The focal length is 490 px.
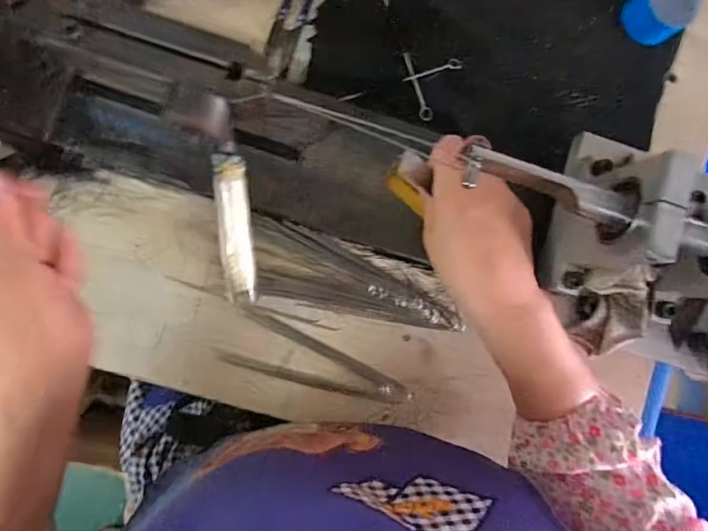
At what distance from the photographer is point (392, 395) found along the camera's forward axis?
416 millimetres

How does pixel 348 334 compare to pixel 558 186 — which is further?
pixel 348 334

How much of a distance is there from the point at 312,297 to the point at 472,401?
16.7 cm

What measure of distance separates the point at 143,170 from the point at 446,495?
338mm

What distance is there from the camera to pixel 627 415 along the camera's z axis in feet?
1.039

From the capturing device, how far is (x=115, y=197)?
1.304 ft

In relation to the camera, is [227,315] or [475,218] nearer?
[475,218]

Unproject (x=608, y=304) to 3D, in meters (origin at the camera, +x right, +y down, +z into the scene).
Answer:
(0.179, 0.028, 0.341)

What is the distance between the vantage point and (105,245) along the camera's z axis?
38.8 cm

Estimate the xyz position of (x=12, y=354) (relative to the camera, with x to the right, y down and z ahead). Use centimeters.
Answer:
(-18.2, 4.7, 25.9)

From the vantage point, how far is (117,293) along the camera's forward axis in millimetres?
391

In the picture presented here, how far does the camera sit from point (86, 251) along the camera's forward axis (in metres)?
0.381

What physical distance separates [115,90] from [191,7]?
0.105 meters

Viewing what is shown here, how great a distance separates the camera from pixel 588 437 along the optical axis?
1.004 feet

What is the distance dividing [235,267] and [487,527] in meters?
0.195

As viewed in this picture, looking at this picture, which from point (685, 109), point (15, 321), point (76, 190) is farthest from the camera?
point (685, 109)

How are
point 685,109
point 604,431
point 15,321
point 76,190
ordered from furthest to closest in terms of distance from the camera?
point 685,109, point 76,190, point 604,431, point 15,321

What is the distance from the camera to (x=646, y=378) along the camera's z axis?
44.3 centimetres

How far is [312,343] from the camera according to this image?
1.366 ft

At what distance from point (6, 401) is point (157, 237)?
0.175m

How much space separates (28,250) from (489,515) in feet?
0.915

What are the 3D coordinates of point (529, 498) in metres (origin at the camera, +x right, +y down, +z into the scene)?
(0.094, 0.125, 0.261)

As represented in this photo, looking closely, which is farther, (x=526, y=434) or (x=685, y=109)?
(x=685, y=109)
